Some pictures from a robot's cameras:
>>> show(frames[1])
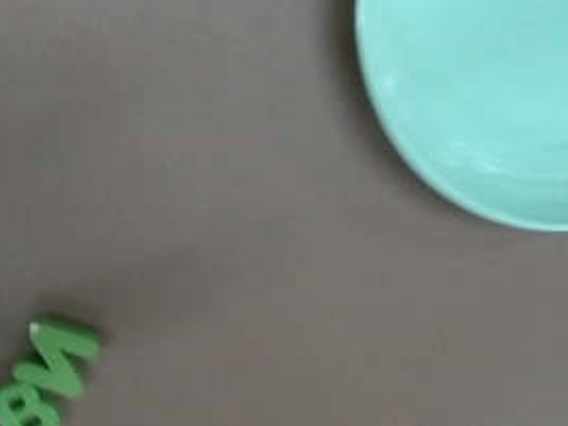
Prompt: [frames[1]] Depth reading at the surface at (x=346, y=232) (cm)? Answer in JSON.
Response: {"answer_cm": 37.2}

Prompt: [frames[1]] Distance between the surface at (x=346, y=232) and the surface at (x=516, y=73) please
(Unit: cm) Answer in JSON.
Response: {"answer_cm": 10.0}

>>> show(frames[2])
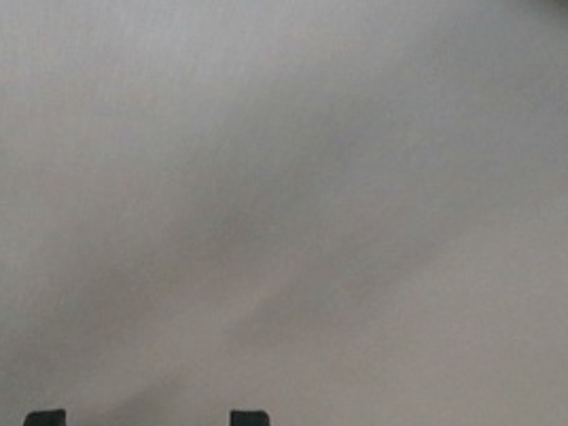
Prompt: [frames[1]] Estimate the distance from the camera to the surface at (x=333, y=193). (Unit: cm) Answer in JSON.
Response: {"answer_cm": 36.5}

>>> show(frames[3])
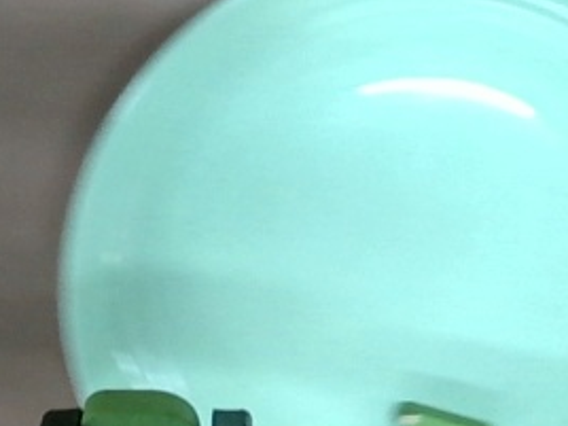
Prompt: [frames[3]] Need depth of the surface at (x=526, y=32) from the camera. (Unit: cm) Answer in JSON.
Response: {"answer_cm": 22.8}

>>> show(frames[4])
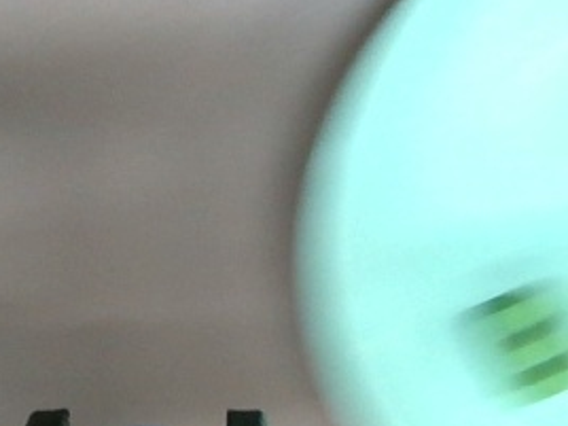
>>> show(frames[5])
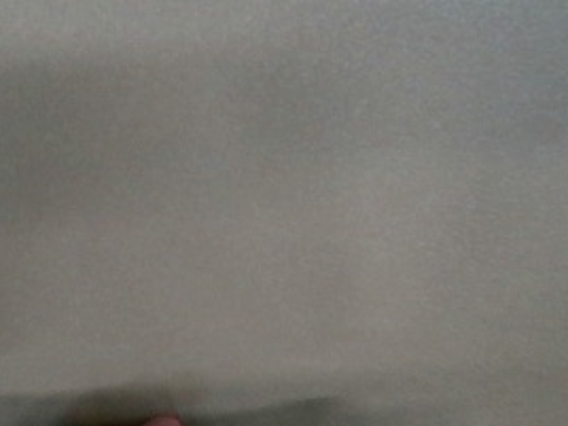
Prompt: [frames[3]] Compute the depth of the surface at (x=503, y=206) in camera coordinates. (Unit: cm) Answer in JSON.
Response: {"answer_cm": 24.4}

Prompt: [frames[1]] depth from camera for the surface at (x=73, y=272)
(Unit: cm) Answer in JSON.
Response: {"answer_cm": 35.2}

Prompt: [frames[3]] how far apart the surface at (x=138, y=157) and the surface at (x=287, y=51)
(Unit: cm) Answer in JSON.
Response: {"answer_cm": 5.0}

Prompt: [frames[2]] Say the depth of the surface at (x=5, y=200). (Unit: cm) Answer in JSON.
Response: {"answer_cm": 20.3}

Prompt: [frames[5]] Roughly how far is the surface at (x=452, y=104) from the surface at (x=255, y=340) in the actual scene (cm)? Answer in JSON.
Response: {"answer_cm": 5.9}

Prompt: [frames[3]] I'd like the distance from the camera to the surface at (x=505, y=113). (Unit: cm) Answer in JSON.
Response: {"answer_cm": 23.7}

